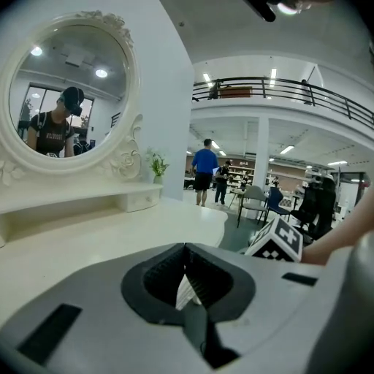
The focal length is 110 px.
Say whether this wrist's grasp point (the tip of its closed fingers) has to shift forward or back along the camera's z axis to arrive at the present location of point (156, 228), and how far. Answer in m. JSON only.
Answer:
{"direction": "forward", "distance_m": 0.196}

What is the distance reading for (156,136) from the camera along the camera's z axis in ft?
1.898

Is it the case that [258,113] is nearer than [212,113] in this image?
Yes

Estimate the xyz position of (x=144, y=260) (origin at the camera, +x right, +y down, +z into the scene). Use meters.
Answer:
(-0.028, 0.050, 0.064)

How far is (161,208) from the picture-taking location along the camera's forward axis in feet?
1.527

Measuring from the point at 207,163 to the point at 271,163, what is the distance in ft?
11.321

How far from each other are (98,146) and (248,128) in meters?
3.777

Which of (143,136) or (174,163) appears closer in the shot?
(143,136)

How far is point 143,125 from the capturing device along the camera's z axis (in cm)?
47.8

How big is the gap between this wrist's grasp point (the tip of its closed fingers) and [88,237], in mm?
265

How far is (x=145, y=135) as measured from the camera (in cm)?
50.5

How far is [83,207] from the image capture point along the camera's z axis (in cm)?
27.7

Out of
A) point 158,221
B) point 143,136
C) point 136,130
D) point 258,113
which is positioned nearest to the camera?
point 158,221

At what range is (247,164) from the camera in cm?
396.4

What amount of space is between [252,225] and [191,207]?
217.2cm

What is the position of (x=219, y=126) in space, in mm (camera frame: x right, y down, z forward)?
(1022, -1901, 3128)

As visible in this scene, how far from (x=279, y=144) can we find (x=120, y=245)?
5.065m

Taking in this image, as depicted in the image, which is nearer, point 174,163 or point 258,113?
point 174,163

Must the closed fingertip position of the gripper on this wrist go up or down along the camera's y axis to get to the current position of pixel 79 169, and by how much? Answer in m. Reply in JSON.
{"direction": "up", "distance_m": 0.114}

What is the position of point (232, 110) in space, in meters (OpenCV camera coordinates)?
(1.103, -1.826, 2.241)

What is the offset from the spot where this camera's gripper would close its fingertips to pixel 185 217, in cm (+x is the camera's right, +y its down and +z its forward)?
(-1.0, 6.2, 30.1)

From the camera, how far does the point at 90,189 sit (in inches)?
10.58

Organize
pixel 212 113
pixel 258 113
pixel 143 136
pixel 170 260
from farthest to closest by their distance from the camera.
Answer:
pixel 212 113, pixel 258 113, pixel 143 136, pixel 170 260

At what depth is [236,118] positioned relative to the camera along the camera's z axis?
7.691ft

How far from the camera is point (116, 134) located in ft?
1.217

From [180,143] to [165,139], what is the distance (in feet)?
0.706

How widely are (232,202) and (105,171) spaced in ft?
12.283
